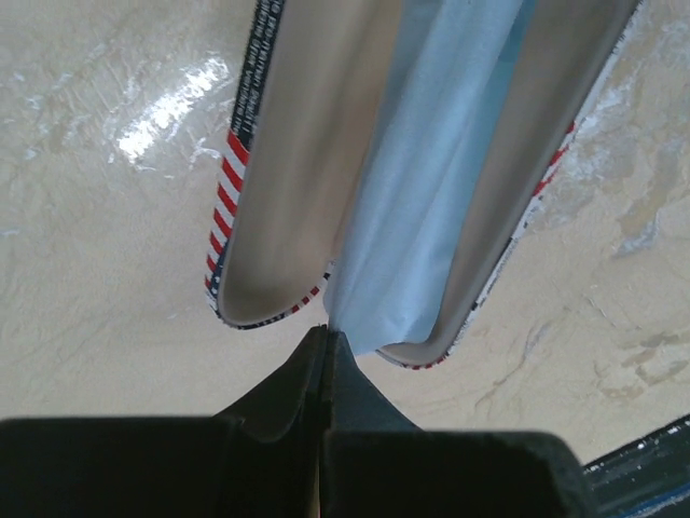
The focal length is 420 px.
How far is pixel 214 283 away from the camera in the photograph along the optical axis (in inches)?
5.42

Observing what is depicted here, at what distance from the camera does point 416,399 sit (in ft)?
0.78

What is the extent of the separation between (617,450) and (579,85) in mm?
248

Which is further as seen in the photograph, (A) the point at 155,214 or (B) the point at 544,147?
(A) the point at 155,214

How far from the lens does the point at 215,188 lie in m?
0.17

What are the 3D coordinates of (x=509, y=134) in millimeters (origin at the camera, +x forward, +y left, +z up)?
(139, -52, 42)

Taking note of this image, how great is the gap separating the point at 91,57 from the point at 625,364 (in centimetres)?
29.3

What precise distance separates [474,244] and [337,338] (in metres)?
0.06

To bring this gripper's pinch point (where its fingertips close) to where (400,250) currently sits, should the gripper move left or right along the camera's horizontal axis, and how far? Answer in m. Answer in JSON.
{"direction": "right", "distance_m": 0.025}

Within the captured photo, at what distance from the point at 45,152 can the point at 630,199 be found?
24.7 cm

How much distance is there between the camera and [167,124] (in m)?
0.16

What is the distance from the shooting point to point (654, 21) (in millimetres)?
154

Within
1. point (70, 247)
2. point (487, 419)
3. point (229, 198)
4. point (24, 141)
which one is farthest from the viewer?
point (487, 419)

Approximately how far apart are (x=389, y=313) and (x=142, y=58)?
5.10 inches

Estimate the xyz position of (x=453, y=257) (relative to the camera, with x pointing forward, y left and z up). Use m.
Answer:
(0.158, -0.038, 0.002)

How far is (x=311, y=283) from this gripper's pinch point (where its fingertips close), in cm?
4.1

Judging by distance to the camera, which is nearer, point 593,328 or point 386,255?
point 386,255

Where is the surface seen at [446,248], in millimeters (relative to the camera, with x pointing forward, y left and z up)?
(155, -35, 5)

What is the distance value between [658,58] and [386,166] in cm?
12.3

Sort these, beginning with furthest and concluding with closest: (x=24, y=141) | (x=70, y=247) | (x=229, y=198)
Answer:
(x=70, y=247), (x=24, y=141), (x=229, y=198)

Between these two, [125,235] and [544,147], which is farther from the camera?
[125,235]

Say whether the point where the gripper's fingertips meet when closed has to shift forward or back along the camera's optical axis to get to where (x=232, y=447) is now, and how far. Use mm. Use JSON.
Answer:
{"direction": "back", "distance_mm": 111}

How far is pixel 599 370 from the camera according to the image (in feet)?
0.77

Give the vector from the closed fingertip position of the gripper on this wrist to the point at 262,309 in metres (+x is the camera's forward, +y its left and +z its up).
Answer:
(0.018, 0.027, 0.006)

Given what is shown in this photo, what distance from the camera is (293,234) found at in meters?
0.17

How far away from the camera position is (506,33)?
123mm

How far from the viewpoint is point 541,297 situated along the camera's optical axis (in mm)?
210
